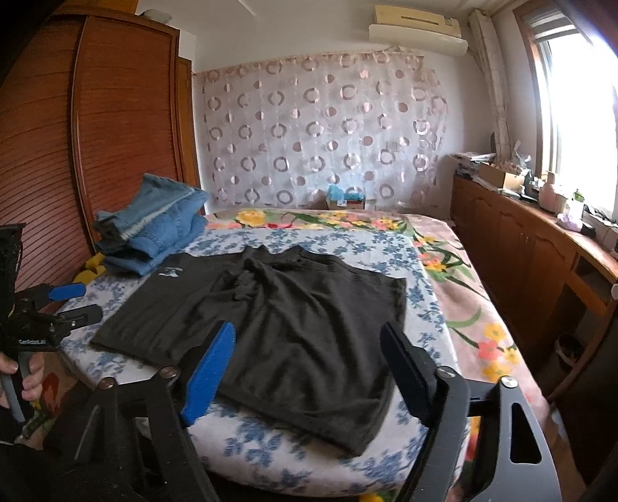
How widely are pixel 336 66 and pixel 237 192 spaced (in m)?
1.471

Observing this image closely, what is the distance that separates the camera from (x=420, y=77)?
137.6 cm

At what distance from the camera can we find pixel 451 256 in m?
0.634

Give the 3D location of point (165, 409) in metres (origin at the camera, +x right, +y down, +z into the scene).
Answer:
(-0.038, 0.038, 0.050)

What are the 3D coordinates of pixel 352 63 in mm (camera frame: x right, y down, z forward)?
(384, -1655, 1447)

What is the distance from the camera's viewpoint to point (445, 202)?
1821mm

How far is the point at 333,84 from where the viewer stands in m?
1.572

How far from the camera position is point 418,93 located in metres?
1.456

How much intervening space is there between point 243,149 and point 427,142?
1597mm

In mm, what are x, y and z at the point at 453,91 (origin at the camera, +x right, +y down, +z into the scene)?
(1235, -1468, 1355)

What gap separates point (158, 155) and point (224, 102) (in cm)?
112.2

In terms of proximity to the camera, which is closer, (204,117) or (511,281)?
(511,281)

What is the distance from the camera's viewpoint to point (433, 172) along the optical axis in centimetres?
174.4

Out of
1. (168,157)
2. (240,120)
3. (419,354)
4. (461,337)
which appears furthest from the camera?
(240,120)

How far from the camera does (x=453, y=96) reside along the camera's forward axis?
1.377m

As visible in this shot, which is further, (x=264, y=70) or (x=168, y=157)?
(x=264, y=70)

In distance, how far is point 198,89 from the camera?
1724 mm

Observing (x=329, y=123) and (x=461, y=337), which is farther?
(x=329, y=123)

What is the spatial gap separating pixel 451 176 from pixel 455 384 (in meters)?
2.201

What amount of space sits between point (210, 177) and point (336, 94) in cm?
140.8

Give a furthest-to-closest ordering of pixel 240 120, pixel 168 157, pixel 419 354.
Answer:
pixel 240 120, pixel 168 157, pixel 419 354

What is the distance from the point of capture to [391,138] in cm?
170.7

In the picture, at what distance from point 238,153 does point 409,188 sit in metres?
1.533
